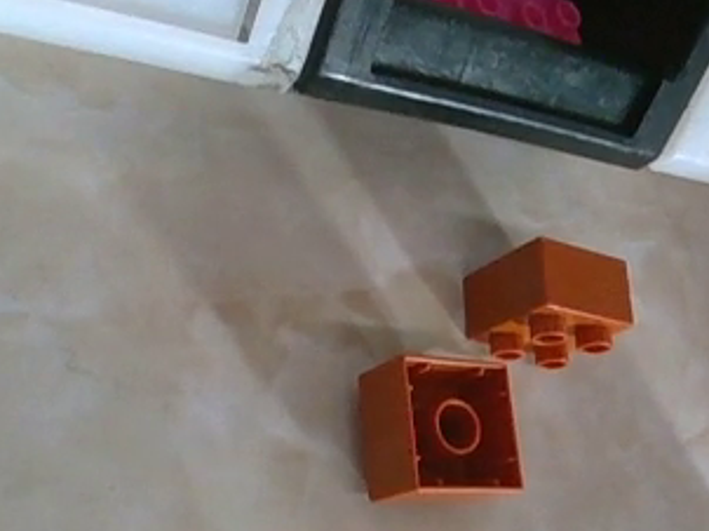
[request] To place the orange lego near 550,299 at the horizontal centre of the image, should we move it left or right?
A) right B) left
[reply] B
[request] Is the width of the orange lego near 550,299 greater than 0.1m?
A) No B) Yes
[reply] A
